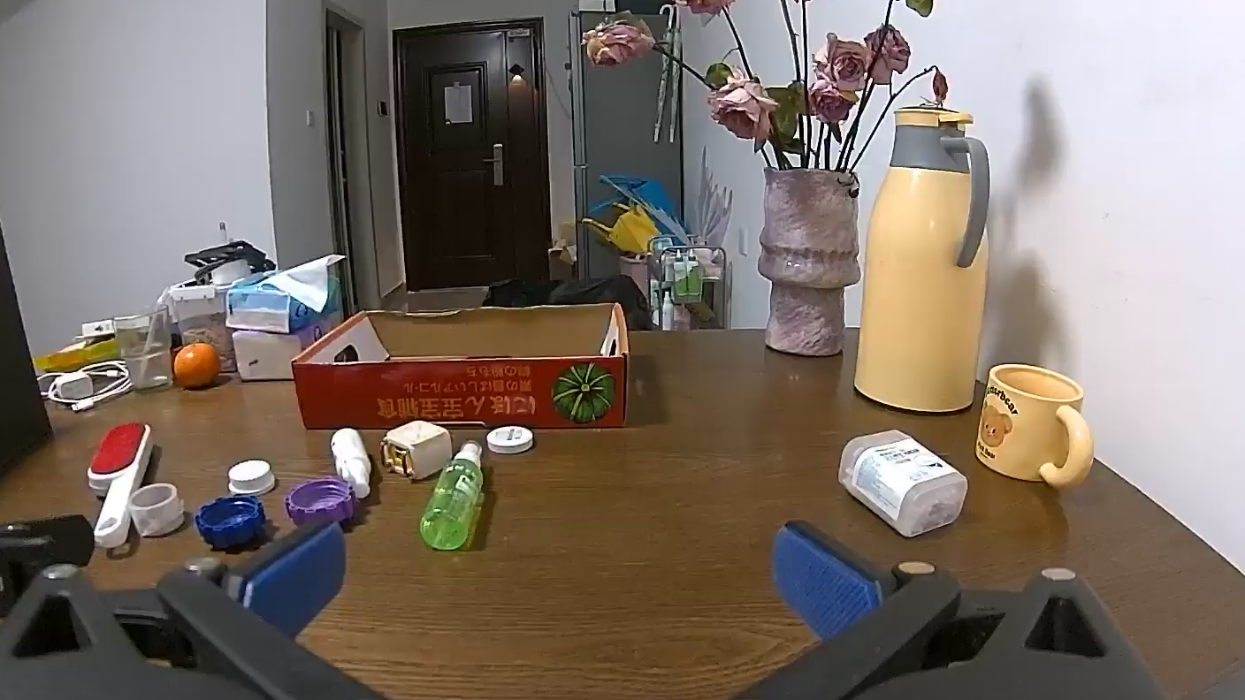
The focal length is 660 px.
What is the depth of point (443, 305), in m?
4.621
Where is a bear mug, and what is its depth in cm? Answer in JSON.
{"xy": [1034, 434], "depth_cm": 44.6}
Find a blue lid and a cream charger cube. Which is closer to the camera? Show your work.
Blue lid: at (229, 521), depth ≈ 45.1 cm
Cream charger cube: at (416, 449), depth ≈ 52.4 cm
Depths: 45.1 < 52.4
Closer: blue lid
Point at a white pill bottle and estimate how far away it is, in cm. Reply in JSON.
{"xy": [904, 483], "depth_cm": 40.6}
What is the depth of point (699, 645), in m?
0.333
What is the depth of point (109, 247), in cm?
284.8
